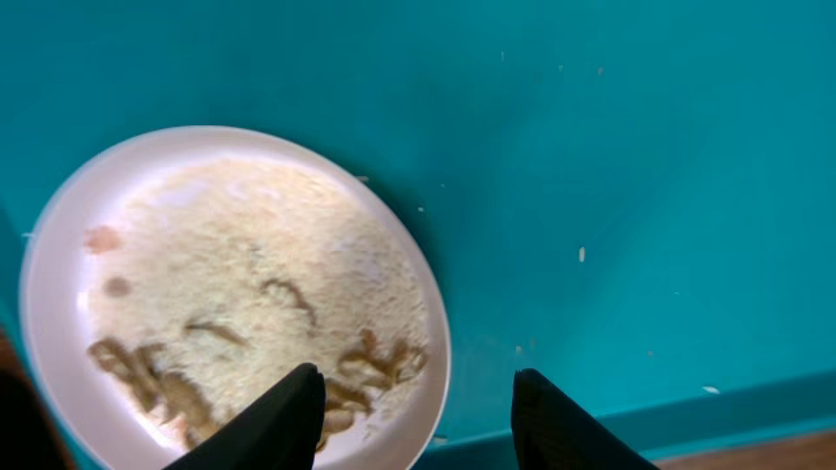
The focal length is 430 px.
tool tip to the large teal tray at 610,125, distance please 13.1cm.
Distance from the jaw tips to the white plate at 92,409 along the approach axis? 7.4cm.
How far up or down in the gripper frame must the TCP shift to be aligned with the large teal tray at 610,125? 3.8cm up.
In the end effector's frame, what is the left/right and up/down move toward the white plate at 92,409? 15.7cm left, then 9.3cm down.
